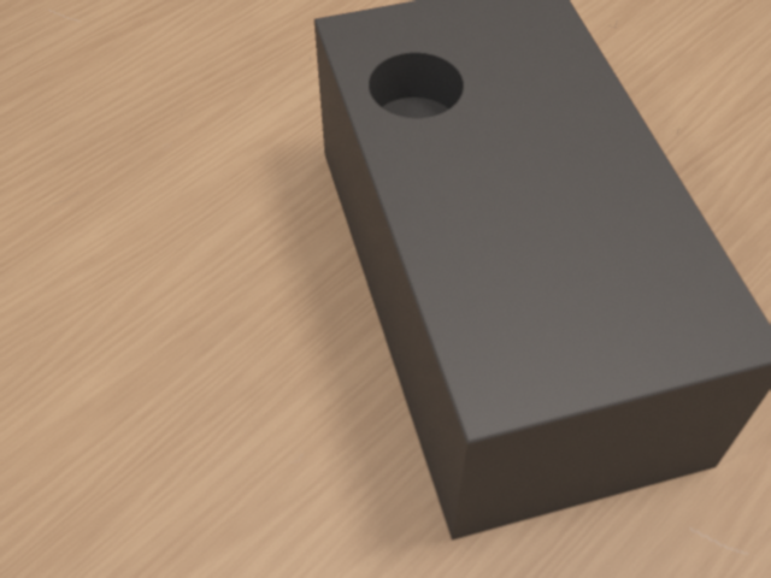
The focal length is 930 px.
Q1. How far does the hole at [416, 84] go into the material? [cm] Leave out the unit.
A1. 2.0

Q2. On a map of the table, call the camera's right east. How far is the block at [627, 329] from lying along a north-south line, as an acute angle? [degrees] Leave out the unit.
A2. 16

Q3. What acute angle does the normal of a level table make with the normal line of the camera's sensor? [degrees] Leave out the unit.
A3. 35

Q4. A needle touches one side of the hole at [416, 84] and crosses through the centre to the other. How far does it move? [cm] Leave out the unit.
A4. 3.0

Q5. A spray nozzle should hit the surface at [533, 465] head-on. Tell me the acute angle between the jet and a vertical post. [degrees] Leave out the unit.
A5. 90

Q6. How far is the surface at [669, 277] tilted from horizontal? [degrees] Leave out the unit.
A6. 0

